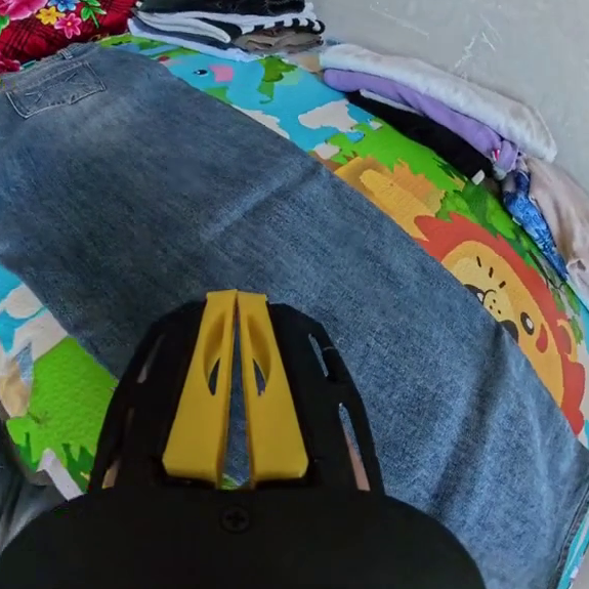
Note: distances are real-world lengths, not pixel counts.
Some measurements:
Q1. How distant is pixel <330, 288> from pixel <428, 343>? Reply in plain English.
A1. Close to 4.6 inches.

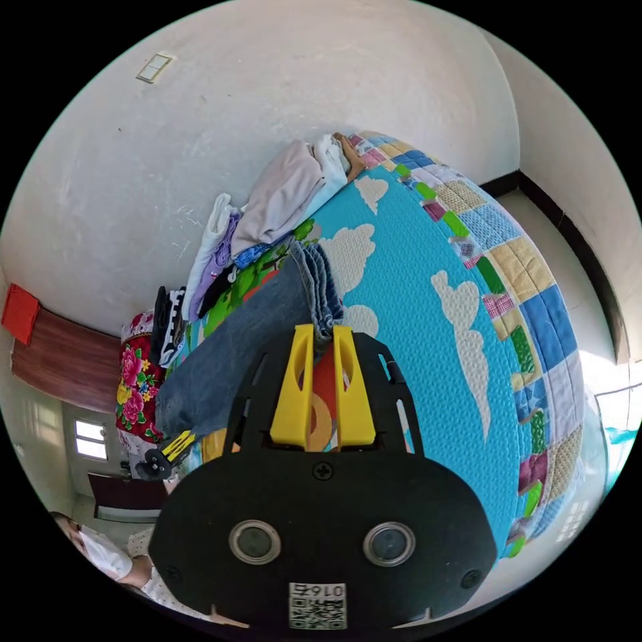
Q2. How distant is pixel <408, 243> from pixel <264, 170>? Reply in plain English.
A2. Close to 28.1 inches.

